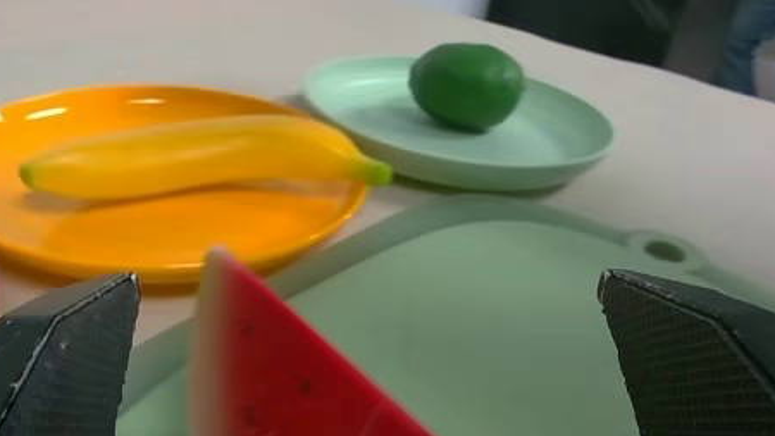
### In this image, is the green fruit narrower than 10 centimetres?
Yep.

### Checking: how far is the yellow plate at pixel x=157, y=224 from the green fruit in centimeters? Round it.
The direct distance between the yellow plate at pixel x=157, y=224 and the green fruit works out to 21 centimetres.

### How far apart are the banana and the mint plate at pixel x=569, y=137 in real space, point to point in centimeters? Round it.
The estimated distance from the mint plate at pixel x=569, y=137 to the banana is 24 centimetres.

### Say the depth of the banana. (in centimeters) Round it.
From the viewpoint of this photo, the banana is 31 centimetres away.

### Please report the distance between the lens and the mint plate at pixel x=569, y=137. (in centimeters) Round it.
The range from the camera to the mint plate at pixel x=569, y=137 is 43 centimetres.

